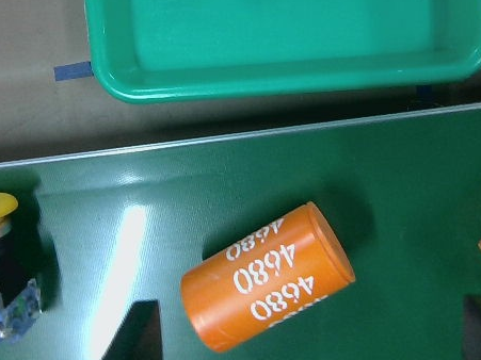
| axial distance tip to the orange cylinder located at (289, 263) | 3.2in |
